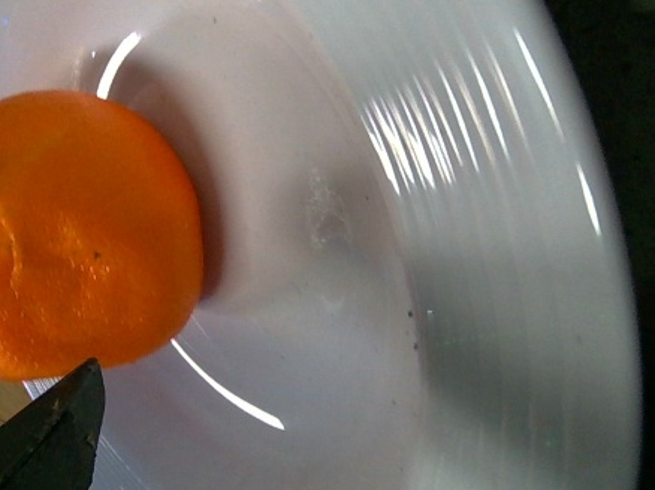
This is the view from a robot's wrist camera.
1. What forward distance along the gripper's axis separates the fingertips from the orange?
About 30 mm, forward only.
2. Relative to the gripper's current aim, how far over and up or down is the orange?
Approximately 54 mm left and 9 mm up.
